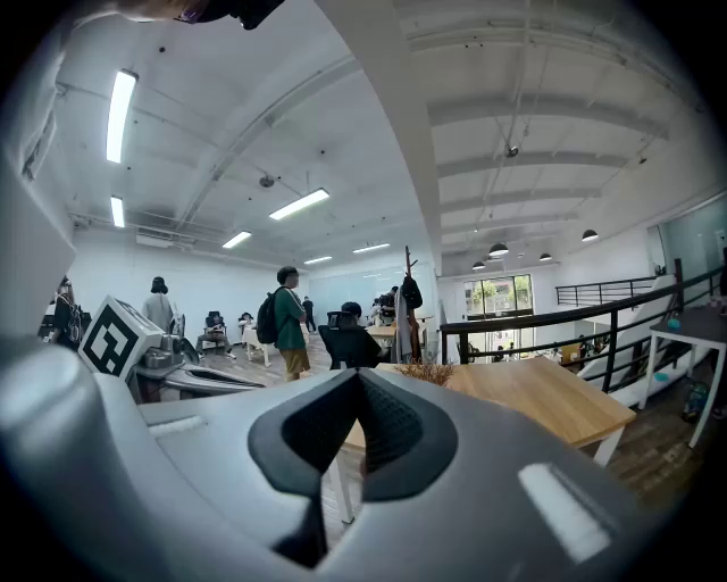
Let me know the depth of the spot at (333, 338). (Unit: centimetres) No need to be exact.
165 centimetres
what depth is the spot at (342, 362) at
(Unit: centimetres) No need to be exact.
161 centimetres
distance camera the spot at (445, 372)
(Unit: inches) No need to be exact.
21 inches
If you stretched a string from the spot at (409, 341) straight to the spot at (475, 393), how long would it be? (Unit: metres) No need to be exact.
0.82 metres
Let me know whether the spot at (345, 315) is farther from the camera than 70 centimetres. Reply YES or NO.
YES
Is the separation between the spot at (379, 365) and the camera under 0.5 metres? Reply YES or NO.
NO
